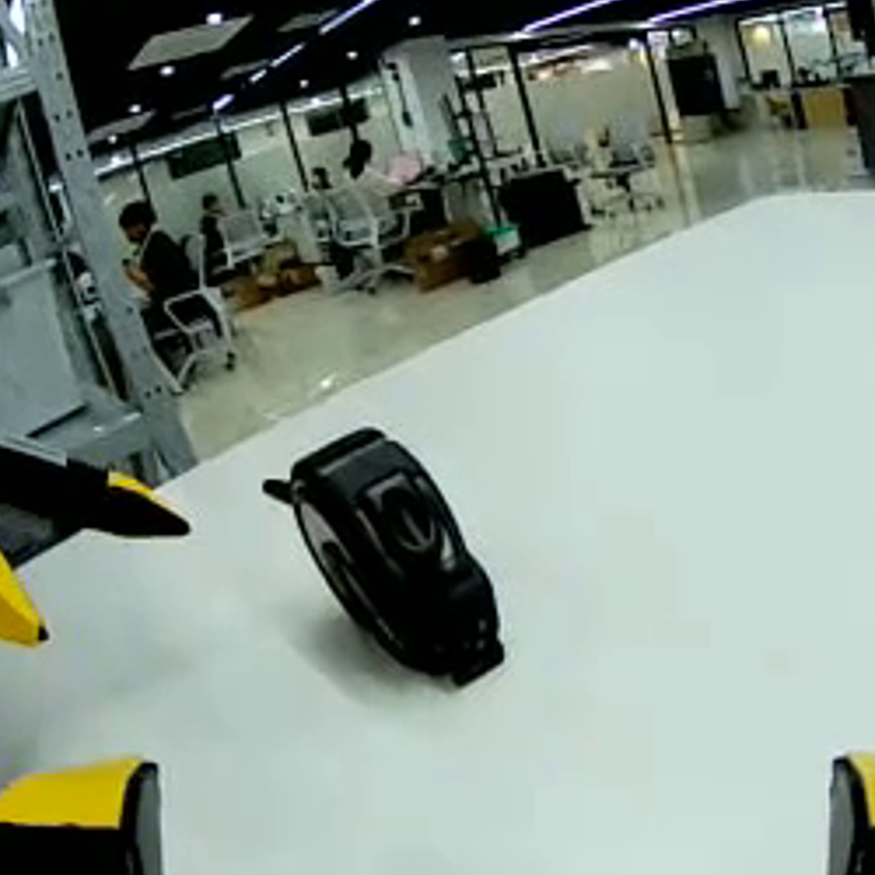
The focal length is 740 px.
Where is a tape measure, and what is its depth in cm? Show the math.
Position in the image: (397, 547)
Endpoints: (322, 444), (476, 678)
Size in the image = √((476 - 322)² + (678 - 444)²) = 280 px
True size ≈ 10.9 cm
Depth = focal length · true size / size in the image = 740 · 10.9 / 280 = 28.8 cm
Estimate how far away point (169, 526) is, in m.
0.330
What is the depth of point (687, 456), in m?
0.388
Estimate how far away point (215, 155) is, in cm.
524.9
